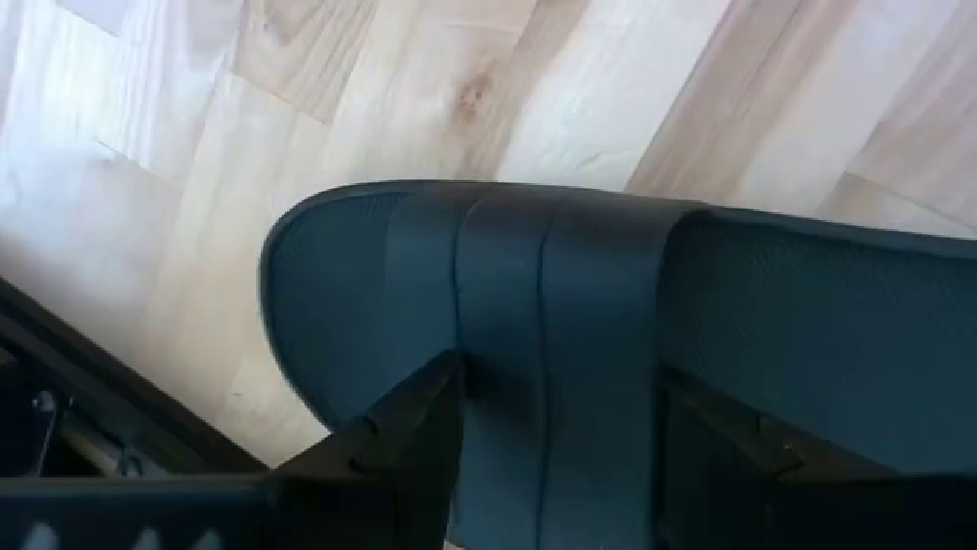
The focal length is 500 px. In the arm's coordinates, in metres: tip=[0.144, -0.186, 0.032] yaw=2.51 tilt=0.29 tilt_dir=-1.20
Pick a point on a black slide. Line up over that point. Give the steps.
Black slide: pixel (611, 321)
Where the gripper would land: (538, 366)
Error right in the picture ≈ 0.016 m
Error up in the picture ≈ 0.013 m
Picture right, in the arm's axes = (cos(yaw), sin(yaw)) = (cos(2.51), sin(2.51)) = (-0.807, 0.590)
Picture up, in the arm's axes = (-sin(yaw), cos(yaw)) = (-0.590, -0.807)
Move = error right × picture right + error up × picture up = 0.016 × (-0.807, 0.590) + 0.013 × (-0.590, -0.807) = (-0.021, -0.001) m
Target = tip + move = (0.144, -0.186) + (-0.021, -0.001) = (0.123, -0.187) m
Distance to move = √((-0.021)² + (-0.001)²) = 0.021 m
Lined up before the move (within 0.02 m)? 0.021 ≥ 0.02, so no
